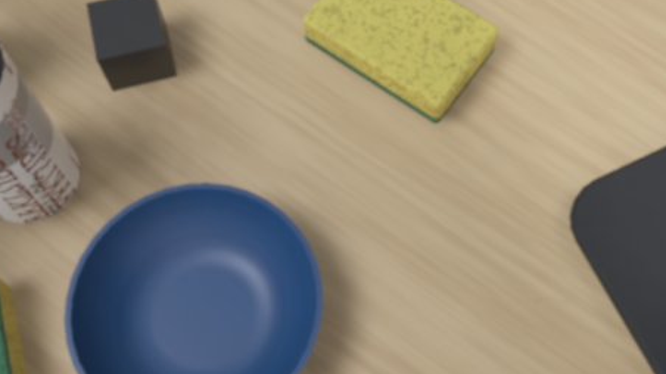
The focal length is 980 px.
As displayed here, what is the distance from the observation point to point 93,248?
50.3 cm

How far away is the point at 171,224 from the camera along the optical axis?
52.3 centimetres

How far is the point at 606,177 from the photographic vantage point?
531mm

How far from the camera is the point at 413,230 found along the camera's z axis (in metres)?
0.534

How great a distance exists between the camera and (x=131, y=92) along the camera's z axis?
0.570m

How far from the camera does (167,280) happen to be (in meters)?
0.525

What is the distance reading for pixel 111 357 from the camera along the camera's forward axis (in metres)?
0.501
